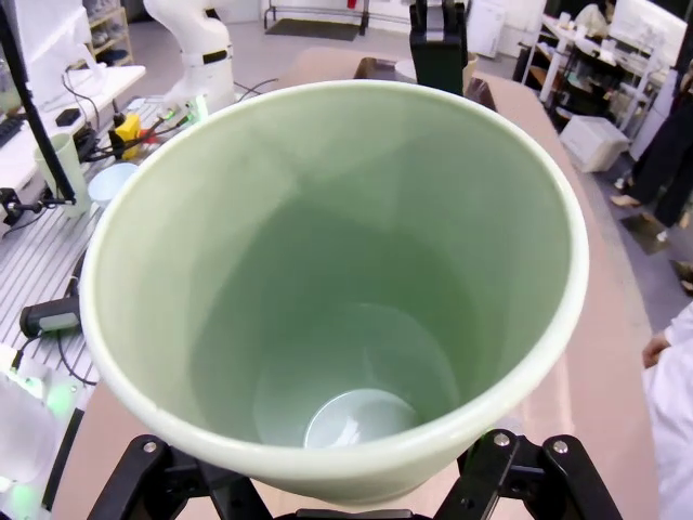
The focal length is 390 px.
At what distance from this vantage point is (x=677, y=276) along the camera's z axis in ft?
5.534

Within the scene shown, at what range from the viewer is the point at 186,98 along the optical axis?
30.83 inches

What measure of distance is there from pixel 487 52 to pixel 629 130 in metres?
1.676

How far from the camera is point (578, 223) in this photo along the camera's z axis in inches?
2.75

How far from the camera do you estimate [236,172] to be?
11.6 cm

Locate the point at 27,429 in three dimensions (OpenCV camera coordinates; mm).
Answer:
(-419, 206, 352)

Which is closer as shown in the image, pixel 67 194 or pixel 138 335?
pixel 138 335

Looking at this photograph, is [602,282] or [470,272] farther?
[602,282]

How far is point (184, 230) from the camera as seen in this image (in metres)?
0.107

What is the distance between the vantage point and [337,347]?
0.543 feet

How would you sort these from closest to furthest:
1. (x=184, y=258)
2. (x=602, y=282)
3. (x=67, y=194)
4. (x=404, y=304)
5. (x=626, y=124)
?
1. (x=184, y=258)
2. (x=404, y=304)
3. (x=602, y=282)
4. (x=67, y=194)
5. (x=626, y=124)

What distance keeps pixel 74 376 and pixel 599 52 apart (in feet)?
10.464

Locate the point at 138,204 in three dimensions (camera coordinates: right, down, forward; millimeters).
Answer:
(-56, -17, 92)

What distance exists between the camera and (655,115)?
6.971ft

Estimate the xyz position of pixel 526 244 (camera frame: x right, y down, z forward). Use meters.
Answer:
(0.043, -0.006, 0.090)

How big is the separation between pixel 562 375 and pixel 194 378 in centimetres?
37.9

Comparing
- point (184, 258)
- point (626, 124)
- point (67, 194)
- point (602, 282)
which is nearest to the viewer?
point (184, 258)

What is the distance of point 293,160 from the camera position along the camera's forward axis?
12.2 centimetres

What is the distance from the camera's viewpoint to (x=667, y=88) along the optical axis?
1.953 m

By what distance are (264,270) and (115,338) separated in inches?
2.73

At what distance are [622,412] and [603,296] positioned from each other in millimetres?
161

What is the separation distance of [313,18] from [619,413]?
432.3 centimetres

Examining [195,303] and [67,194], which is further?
[67,194]
